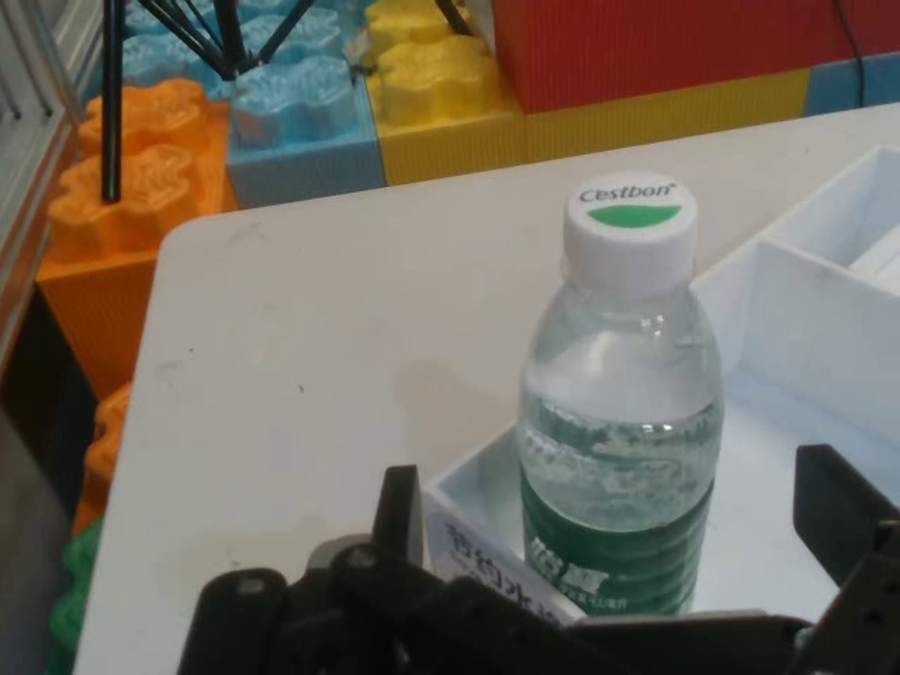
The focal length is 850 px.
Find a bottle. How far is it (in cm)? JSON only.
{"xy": [620, 411], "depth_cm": 21.7}
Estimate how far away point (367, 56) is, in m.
0.94
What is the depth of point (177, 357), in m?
0.46
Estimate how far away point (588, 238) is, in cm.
19.4
